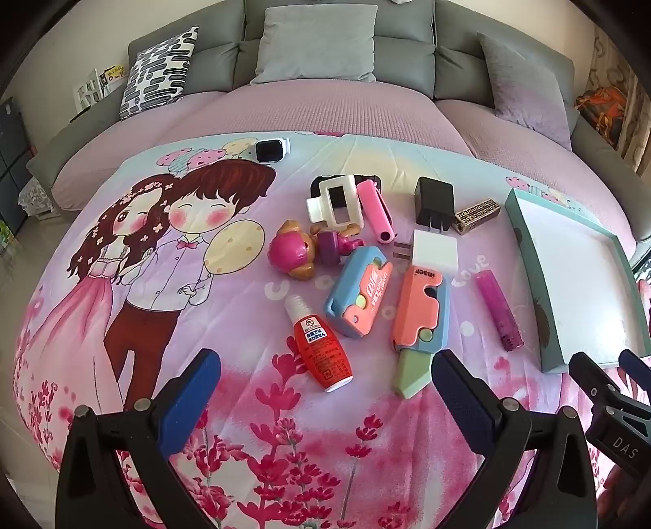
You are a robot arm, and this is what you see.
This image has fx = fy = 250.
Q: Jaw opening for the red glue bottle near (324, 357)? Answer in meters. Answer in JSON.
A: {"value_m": 0.027}
